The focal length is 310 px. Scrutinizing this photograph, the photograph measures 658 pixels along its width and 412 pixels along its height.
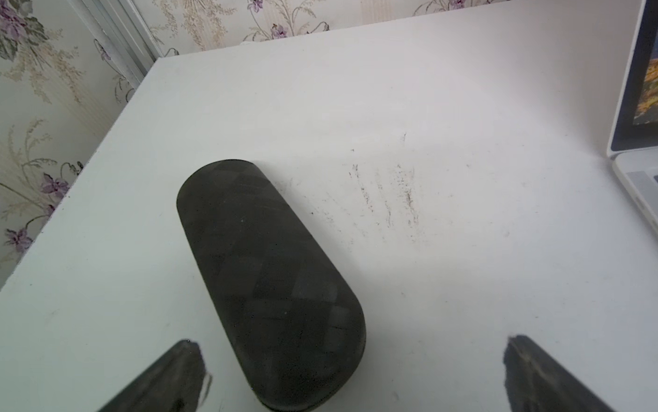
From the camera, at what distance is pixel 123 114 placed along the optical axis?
35.8 centimetres

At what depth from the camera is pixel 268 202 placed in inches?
7.93

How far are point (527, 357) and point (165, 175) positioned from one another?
11.33 inches

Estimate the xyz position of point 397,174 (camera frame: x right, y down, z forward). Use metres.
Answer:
(0.051, -0.022, 0.228)

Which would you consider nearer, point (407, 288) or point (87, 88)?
point (407, 288)

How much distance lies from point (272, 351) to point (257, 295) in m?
0.025

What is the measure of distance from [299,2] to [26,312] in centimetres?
37.8

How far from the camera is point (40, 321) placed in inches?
9.04

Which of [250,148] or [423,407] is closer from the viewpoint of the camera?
[423,407]

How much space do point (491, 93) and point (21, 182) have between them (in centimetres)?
43.4

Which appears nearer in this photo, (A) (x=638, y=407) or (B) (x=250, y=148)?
(A) (x=638, y=407)

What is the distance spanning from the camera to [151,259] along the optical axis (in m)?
0.237

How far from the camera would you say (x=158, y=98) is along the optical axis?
0.363 metres

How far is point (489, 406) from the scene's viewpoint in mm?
145

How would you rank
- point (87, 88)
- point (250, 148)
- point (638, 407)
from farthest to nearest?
point (87, 88), point (250, 148), point (638, 407)

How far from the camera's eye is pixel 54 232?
27.5 cm

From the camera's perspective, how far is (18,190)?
1.031ft

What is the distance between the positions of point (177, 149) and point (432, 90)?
0.241 metres

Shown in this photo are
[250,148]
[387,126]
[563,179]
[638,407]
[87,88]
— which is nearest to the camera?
[638,407]

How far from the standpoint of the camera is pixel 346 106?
28.7 cm

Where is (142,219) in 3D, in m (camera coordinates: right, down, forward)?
(-0.144, 0.008, 0.262)

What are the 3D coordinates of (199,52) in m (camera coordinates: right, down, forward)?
(-0.167, -0.188, 0.408)

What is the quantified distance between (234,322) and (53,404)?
0.398ft
